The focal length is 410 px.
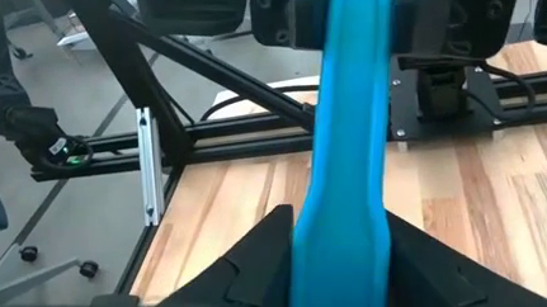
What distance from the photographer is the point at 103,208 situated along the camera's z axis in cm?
213.9

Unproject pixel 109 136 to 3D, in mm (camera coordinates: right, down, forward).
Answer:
(-281, -30, 717)

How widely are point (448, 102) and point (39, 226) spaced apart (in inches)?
89.97

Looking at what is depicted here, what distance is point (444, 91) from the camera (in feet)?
1.554

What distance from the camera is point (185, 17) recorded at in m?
0.181

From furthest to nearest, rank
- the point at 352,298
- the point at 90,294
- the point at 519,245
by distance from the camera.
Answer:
the point at 90,294 > the point at 519,245 > the point at 352,298

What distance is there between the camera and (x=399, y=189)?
0.473 meters

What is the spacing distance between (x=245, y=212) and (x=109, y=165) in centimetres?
27.7

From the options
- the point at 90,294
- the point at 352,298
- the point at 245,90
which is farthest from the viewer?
the point at 90,294

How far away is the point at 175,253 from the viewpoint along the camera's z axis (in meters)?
0.508

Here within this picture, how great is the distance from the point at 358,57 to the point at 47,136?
69.8cm

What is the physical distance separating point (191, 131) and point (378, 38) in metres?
0.564

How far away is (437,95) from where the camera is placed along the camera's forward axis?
1.566ft

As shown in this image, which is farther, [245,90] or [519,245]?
[245,90]

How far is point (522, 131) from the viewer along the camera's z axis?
1.567ft

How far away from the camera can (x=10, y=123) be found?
0.625 m

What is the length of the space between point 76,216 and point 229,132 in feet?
6.043

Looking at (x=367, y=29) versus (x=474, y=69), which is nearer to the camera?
(x=367, y=29)

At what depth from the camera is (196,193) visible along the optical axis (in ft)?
1.906

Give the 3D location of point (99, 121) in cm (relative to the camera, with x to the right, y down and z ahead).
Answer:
(-121.5, -22.8, 291.4)

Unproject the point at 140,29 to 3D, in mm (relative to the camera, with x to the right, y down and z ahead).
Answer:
(-154, -144, 479)

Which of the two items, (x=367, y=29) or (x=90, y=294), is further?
(x=90, y=294)

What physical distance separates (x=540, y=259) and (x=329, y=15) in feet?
1.241
